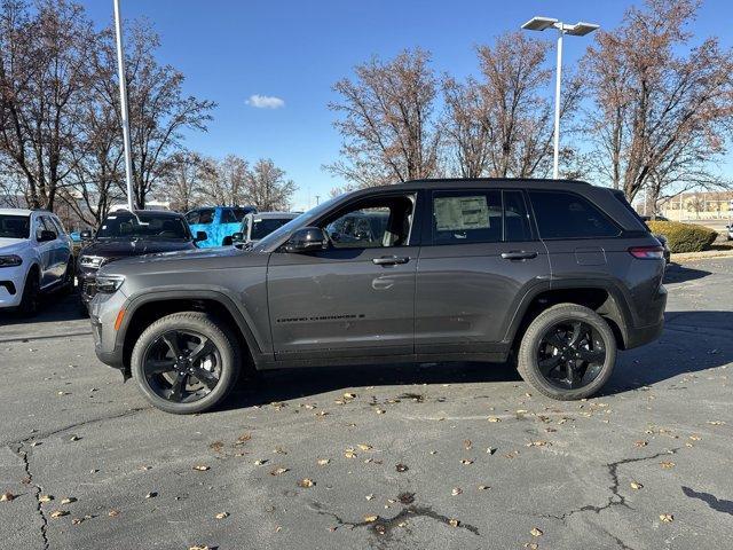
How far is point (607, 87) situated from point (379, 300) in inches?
783

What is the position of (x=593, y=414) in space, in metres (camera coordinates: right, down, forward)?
(1.84, 1.13, 4.71)

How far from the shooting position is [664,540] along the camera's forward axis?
2889 millimetres

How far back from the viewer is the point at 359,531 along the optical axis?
118 inches

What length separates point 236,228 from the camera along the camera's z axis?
59.2 feet

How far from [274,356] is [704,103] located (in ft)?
68.8

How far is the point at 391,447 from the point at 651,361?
12.3 feet

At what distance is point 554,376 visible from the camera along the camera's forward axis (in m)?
5.09

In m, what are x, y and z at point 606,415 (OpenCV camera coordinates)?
(1.94, 1.13, 4.68)

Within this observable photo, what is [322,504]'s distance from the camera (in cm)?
327

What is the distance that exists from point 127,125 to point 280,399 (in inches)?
528

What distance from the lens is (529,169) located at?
22969 millimetres

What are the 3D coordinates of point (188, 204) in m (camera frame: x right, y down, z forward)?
(-15.38, -6.08, 50.09)

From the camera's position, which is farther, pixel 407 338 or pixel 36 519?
pixel 407 338

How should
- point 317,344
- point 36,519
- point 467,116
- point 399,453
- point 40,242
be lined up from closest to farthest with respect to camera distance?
point 36,519
point 399,453
point 317,344
point 40,242
point 467,116

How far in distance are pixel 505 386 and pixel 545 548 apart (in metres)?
2.69

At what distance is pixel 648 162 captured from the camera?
70.5 ft

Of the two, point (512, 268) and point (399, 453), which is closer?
point (399, 453)

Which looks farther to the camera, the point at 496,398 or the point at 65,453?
the point at 496,398

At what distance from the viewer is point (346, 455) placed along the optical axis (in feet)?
12.8

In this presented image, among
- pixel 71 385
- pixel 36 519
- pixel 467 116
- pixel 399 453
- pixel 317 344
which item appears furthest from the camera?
pixel 467 116

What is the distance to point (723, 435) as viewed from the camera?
4.24 metres

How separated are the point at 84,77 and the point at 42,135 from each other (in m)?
2.11
